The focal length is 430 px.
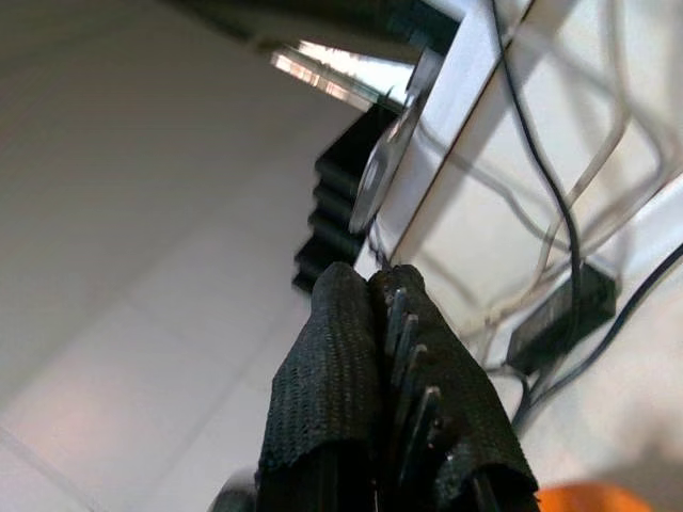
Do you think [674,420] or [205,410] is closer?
[674,420]

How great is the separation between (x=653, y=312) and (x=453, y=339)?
35.2 centimetres

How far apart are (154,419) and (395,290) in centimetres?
84.4

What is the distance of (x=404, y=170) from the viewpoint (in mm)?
439

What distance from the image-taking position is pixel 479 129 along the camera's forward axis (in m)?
0.397

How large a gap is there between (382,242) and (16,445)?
733mm

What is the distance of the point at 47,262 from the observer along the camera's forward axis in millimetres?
876

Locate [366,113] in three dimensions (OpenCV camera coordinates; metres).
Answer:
(0.037, -0.206, 0.646)

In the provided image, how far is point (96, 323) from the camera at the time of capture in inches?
33.12

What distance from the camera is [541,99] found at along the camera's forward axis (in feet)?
1.145

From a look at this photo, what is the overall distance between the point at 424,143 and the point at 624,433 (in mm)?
281

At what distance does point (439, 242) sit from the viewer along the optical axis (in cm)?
52.8

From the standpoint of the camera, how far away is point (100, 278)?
87.7 centimetres

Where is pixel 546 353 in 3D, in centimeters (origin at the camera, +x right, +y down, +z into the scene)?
(21.1, 10.8, 43.5)

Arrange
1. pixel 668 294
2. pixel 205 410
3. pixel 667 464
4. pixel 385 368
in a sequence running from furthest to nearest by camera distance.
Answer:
pixel 205 410
pixel 668 294
pixel 667 464
pixel 385 368

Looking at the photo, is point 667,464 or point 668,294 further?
point 668,294

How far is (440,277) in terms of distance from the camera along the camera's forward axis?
570 mm

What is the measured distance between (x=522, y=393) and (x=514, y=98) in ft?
1.089

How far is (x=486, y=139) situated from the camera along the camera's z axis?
0.400m

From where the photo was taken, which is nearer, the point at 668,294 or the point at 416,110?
the point at 668,294

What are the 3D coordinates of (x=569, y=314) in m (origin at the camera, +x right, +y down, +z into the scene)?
(0.214, 0.061, 0.398)

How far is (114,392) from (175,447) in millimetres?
159

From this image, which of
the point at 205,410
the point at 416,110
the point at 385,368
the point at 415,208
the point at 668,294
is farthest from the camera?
the point at 205,410
